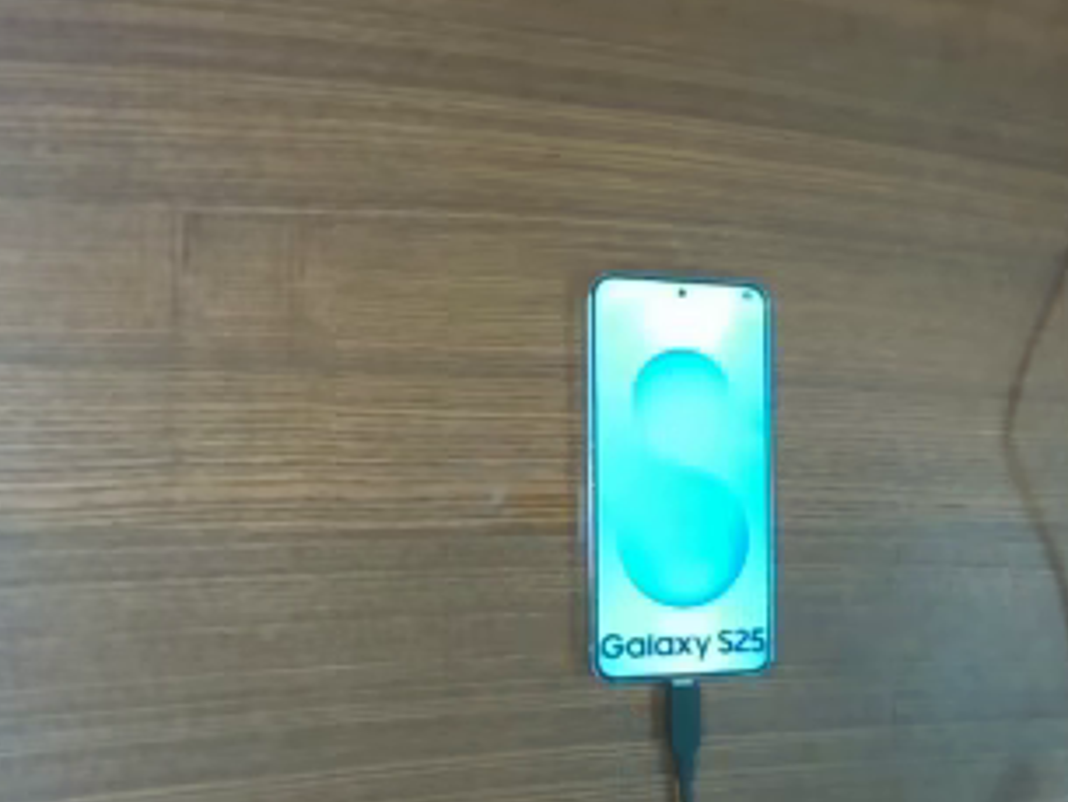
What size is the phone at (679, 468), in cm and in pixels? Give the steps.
Real size ≈ 14.5 cm
Endpoints: (679, 281), (679, 677)
Size in pixels = 677 - 281 = 396 px
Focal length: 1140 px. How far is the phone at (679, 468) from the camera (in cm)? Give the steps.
Distance = focal length · real size / size in pixels = 1140 · 14.5 / 396 = 41.7 cm
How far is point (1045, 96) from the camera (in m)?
0.49
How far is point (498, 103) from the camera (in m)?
0.41
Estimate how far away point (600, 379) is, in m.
0.41
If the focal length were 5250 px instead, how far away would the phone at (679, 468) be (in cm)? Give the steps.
Distance = focal length · real size / size in pixels = 5250 · 14.5 / 396 = 192.2 cm
